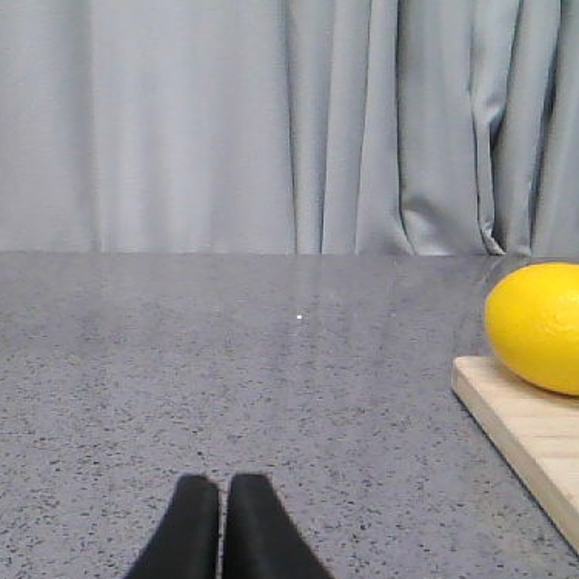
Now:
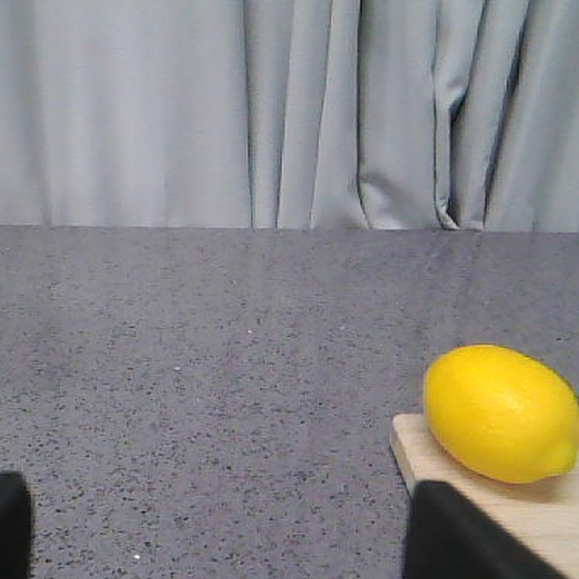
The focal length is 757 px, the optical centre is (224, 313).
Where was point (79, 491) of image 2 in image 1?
[128, 417]
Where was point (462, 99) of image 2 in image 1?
[501, 119]
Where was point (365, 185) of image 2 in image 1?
[408, 212]
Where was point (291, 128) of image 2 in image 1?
[334, 151]
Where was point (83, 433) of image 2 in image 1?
[132, 379]
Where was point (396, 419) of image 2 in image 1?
[457, 360]
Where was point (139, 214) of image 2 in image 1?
[185, 241]
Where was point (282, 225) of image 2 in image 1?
[326, 251]
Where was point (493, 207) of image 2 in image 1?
[539, 232]
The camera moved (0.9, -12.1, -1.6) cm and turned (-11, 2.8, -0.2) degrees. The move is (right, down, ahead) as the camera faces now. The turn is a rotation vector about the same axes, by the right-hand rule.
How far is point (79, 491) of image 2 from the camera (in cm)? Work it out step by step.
Match in image 1: (128, 417)
Lens distortion: small
Corrected for the turn = (128, 417) rotated by (11, -2.8, 0.2) degrees = (91, 271)
Parallax in y = 271 - 491 = -220 px
Pixels from centre = 271 - 313 = -42 px
Depth = (focal length × move down - pixels from centre × move ahead) / parallax = (757 × (-12.1) - (-42) × (-1.6)) / (-220) = (-9159.7 - 67.2) / (-220) = -9226.9 / (-220) = 41.9 cm
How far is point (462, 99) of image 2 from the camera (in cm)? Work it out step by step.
Match in image 1: (501, 119)
Lens distortion: small
Corrected for the turn = (501, 119) rotated by (11, -2.8, 0.2) degrees = (479, -40)
Parallax in y = -40 - 99 = -139 px
Pixels from centre = -40 - 313 = -353 px
Depth = (focal length × move down - pixels from centre × move ahead) / parallax = (757 × (-12.1) - (-353) × (-1.6)) / (-139) = (-9159.7 - 564.8) / (-139) = -9724.5 / (-139) = 70.0 cm
